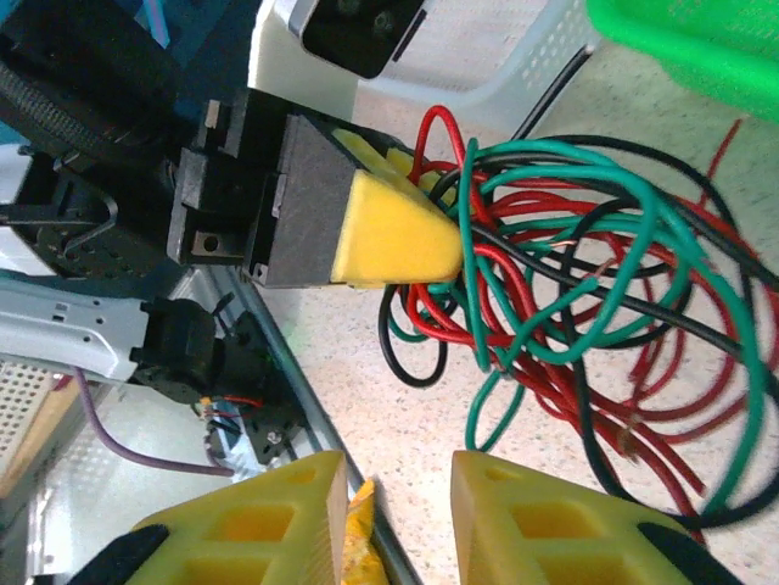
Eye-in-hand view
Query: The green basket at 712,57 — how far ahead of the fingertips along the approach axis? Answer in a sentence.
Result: The approach-axis offset between the TCP and the green basket at 712,57 is 8.2in.
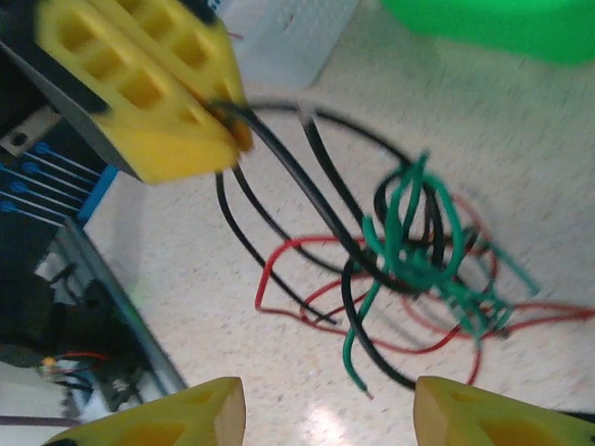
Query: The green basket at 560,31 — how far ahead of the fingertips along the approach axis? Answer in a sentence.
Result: The approach-axis offset between the TCP and the green basket at 560,31 is 7.9in.
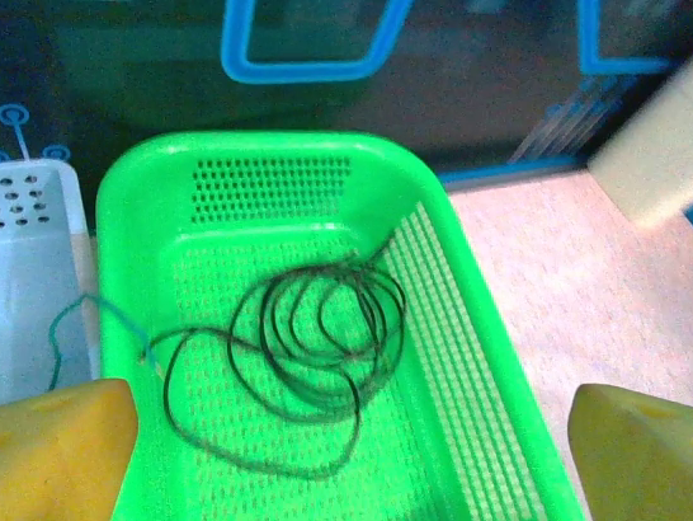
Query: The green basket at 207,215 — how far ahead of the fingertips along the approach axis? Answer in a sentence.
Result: The approach-axis offset between the TCP and the green basket at 207,215 is 12.3in.
